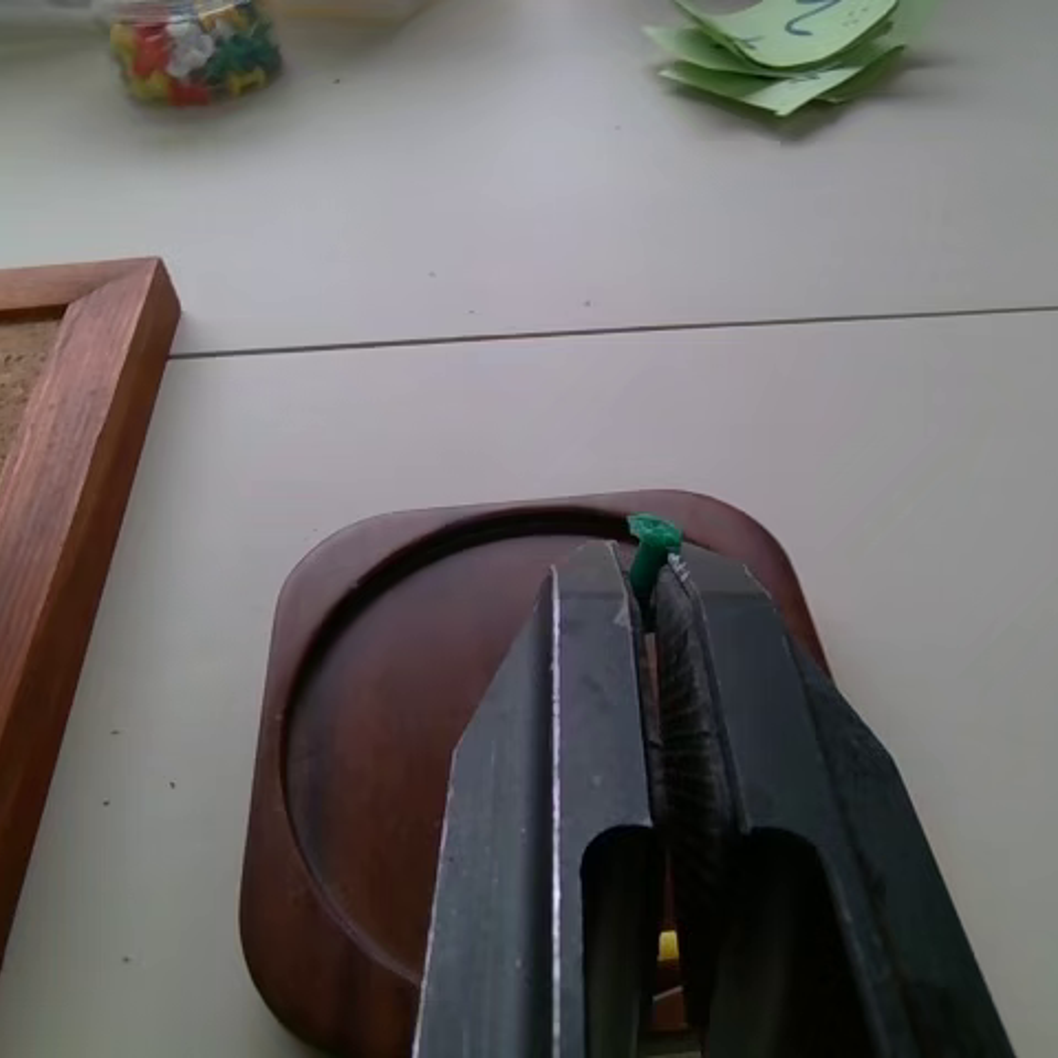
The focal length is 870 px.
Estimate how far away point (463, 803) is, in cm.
6.3
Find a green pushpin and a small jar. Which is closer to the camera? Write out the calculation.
Green pushpin: at (651, 547), depth ≈ 9.2 cm
Small jar: at (192, 42), depth ≈ 30.5 cm
Depths: 9.2 < 30.5
Answer: green pushpin
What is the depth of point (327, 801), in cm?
13.3
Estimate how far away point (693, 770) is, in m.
0.066
